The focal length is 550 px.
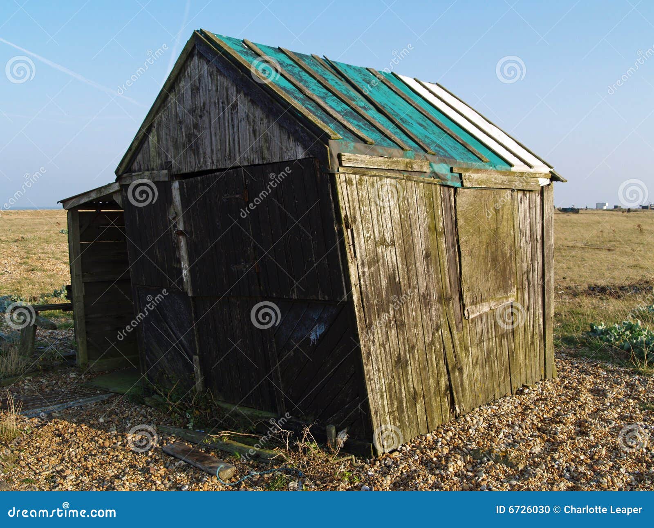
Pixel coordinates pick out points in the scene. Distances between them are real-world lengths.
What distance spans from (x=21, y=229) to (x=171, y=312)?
32228 millimetres

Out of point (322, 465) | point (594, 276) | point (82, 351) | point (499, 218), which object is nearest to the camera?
point (322, 465)

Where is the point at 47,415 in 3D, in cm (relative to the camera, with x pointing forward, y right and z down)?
(719, -366, 198)

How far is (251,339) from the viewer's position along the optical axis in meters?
6.33

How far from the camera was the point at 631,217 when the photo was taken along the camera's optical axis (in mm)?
47781

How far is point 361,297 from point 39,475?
3647 millimetres

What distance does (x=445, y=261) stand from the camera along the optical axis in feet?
21.0

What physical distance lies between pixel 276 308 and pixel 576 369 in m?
5.56

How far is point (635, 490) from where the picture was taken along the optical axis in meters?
4.96

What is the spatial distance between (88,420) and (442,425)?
174 inches

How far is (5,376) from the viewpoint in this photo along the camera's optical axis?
29.2 ft

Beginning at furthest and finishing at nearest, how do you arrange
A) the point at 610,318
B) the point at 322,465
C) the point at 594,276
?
the point at 594,276 > the point at 610,318 > the point at 322,465

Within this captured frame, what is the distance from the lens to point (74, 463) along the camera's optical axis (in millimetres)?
5738

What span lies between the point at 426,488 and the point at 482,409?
222 cm

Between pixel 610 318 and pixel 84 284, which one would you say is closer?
pixel 84 284

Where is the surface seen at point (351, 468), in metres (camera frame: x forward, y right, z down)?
(5.25, 0.24, 1.95)

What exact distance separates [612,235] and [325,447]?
30.6 metres

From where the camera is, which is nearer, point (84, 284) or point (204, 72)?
point (204, 72)

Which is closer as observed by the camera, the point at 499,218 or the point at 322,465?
the point at 322,465

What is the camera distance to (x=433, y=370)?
616cm

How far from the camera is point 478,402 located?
6914 mm

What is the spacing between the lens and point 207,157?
6477 mm

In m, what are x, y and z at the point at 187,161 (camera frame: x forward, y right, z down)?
(6.79, -1.73, -1.26)
